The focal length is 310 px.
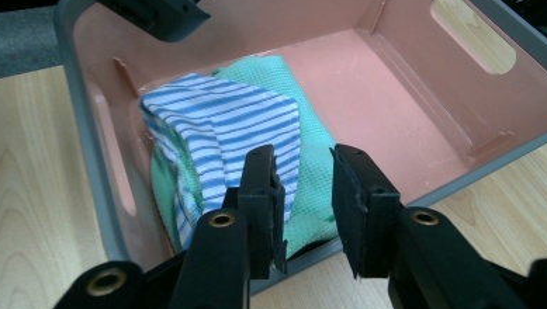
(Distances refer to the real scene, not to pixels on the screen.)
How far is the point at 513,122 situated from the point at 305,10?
0.182 m

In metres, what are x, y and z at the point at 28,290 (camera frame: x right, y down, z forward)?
(-0.142, 0.079, 0.180)

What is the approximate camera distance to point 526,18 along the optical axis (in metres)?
1.309

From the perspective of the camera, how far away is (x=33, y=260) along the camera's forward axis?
7.39 inches

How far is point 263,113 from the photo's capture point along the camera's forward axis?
0.217 metres

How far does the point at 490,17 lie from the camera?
0.693ft

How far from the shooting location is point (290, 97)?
0.730ft

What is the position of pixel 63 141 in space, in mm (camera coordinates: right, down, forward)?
(-154, -10, 225)

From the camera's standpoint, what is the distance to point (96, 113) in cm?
15.4

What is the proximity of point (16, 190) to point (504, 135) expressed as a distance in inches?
13.39

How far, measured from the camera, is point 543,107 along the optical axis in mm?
194

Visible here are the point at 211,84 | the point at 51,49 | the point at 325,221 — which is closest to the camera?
the point at 325,221

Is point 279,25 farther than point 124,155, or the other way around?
point 279,25

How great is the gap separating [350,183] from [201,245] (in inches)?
1.67

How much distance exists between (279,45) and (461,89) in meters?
0.160

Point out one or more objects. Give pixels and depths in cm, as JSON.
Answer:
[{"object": "green cloth", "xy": [305, 135], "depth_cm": 21.6}, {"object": "bin", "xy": [416, 113], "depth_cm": 26.1}]

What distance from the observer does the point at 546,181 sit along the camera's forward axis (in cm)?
24.8

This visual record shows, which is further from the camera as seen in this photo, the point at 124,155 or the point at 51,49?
the point at 51,49
